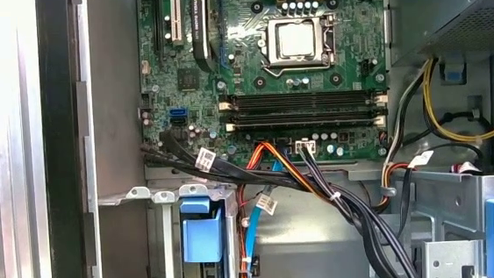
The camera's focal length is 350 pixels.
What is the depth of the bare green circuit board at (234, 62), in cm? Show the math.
Actual span ≈ 24.5 cm
Edges: (140, 62), (385, 62)
Span in pixels = 385 − 140 = 245 px
Depth = focal length × actual span ÷ span in pixels = 350 × 24.5 ÷ 245 = 35.0 cm
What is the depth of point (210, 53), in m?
0.296
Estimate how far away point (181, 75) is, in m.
0.348
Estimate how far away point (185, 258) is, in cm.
21.0
